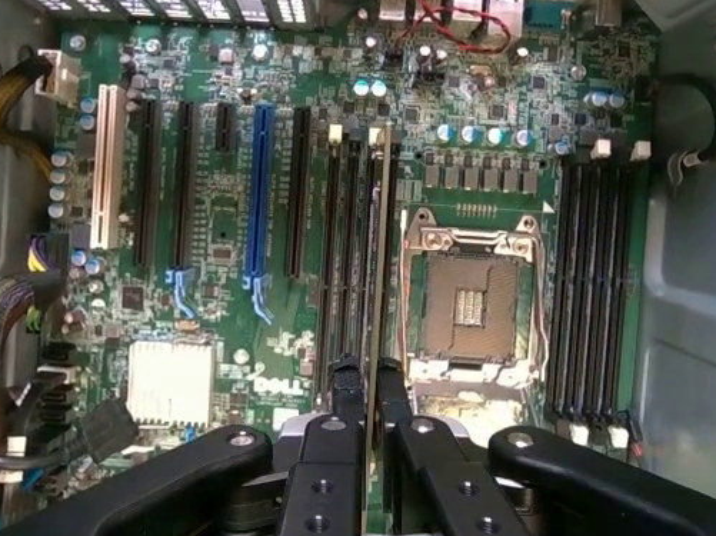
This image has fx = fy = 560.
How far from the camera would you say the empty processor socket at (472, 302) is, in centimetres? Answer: Depth: 29.9 cm.
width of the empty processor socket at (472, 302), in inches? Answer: 1.9 in wide.
